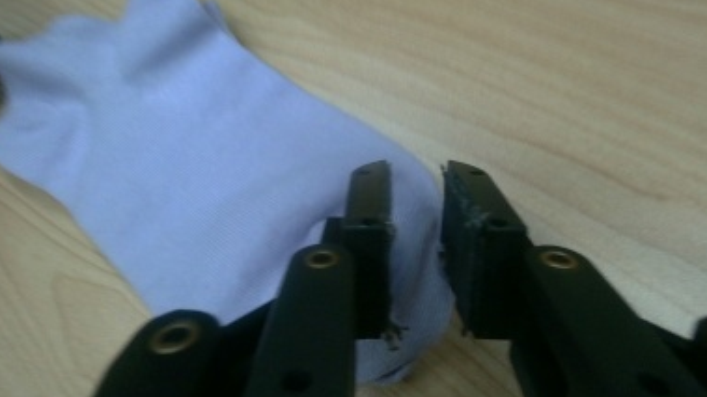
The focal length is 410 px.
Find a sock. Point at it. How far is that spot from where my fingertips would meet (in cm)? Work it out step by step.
Where the fingertips would meet: at (408, 202), depth ≈ 11.2 cm
Sock: at (194, 159), depth ≈ 12.9 cm
Ahead = object depth - fingertip depth = 12.9 - 11.2 = 1.7 cm
Right of the fingertips ≈ -6.7 cm
Down from the fingertips ≈ -1.3 cm
Total distance = √(ahead² + right² + down²) = √(1.7² + (-6.7)² + (-1.3)²) = 7.0 cm
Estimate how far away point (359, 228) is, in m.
0.074
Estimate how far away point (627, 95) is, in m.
0.140
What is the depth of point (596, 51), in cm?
14.9
